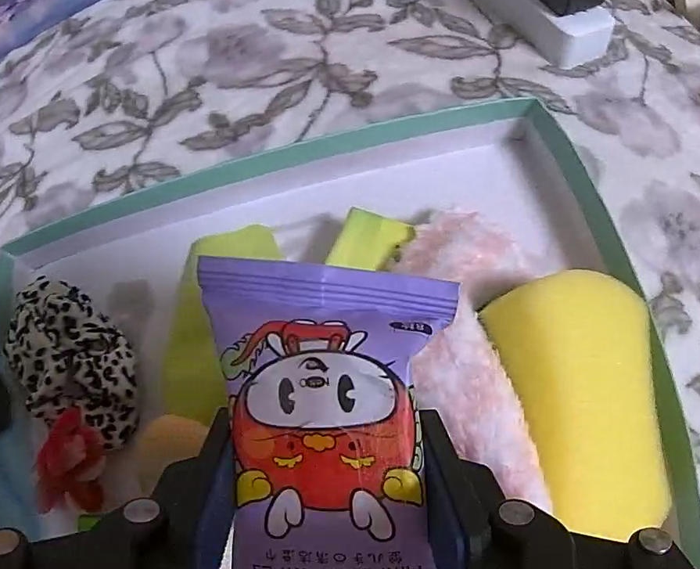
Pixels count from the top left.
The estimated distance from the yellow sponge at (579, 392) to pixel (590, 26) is 22.7 centimetres.
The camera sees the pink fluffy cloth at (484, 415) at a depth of 12.7 centimetres.
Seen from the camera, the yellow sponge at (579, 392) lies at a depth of 13.0 centimetres.
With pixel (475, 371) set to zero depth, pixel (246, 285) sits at -2.3 centimetres.
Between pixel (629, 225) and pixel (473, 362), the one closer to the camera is pixel (473, 362).
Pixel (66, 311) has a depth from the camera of 19.0 centimetres.
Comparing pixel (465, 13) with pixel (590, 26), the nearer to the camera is pixel (590, 26).
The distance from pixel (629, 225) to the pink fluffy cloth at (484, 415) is 14.9 centimetres.
